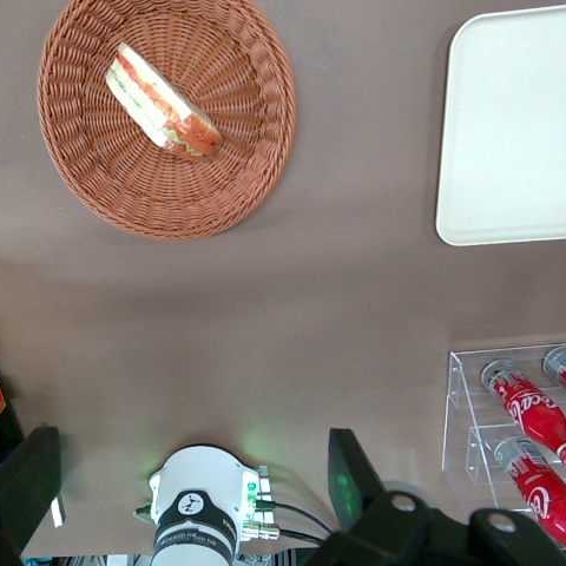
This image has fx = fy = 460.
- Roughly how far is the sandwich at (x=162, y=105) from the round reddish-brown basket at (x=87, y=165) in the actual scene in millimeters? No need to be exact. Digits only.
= 161
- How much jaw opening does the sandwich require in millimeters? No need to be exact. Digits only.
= 50
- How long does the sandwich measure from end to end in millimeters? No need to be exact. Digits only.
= 152
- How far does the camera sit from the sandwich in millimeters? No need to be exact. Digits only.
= 458
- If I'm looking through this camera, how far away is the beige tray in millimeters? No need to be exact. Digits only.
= 542
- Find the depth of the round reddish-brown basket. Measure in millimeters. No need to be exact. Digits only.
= 571
